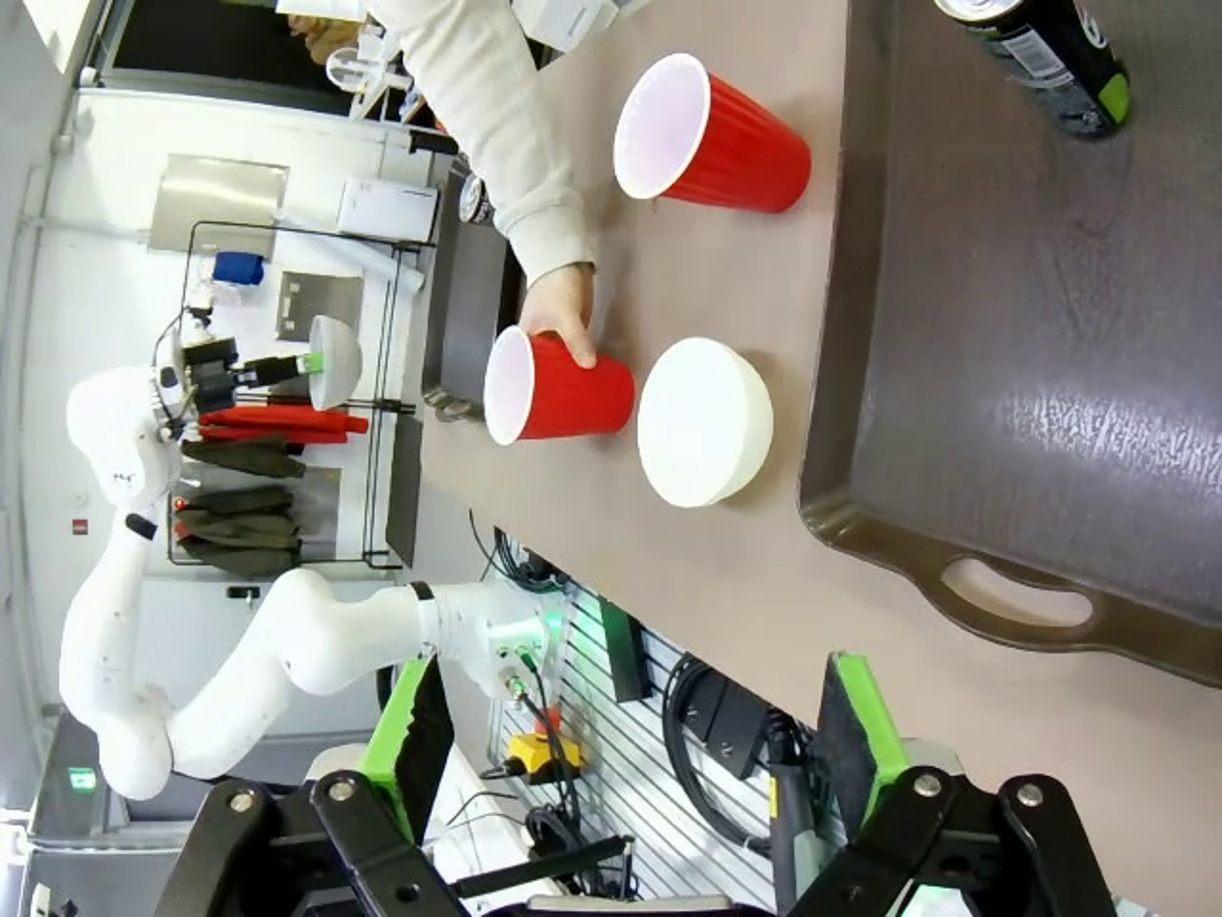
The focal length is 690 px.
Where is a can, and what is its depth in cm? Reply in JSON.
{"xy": [1051, 42], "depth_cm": 19.4}
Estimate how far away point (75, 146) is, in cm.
341.0
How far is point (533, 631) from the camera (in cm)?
98.5
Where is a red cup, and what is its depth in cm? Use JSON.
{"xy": [541, 396], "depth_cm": 53.2}
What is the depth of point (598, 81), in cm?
66.1
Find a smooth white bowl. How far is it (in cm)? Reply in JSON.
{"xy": [707, 405], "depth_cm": 44.3}
